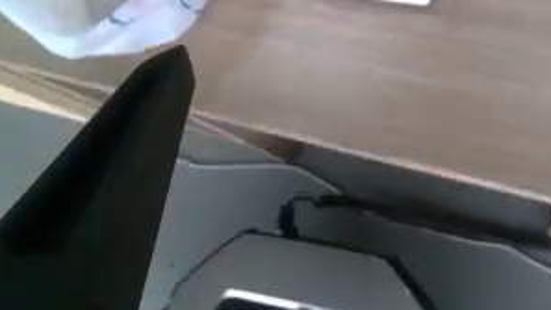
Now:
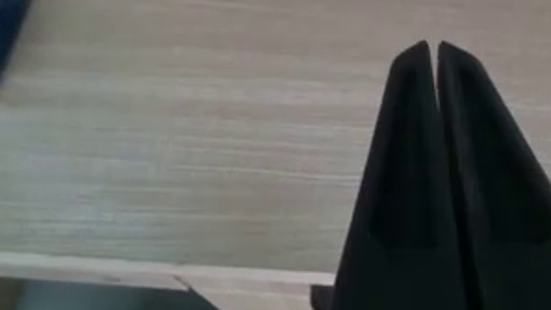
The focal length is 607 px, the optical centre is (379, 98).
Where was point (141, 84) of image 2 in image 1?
out of view
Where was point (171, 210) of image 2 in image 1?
out of view
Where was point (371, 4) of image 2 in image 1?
out of view
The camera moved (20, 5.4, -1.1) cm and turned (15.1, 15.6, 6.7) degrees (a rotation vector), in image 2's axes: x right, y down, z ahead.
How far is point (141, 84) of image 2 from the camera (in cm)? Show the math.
Match in image 1: out of view, so can't triangulate
Depth by eye: about 45.0 cm
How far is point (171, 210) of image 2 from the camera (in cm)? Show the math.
Match in image 1: out of view, so can't triangulate
Depth by eye: about 40.2 cm
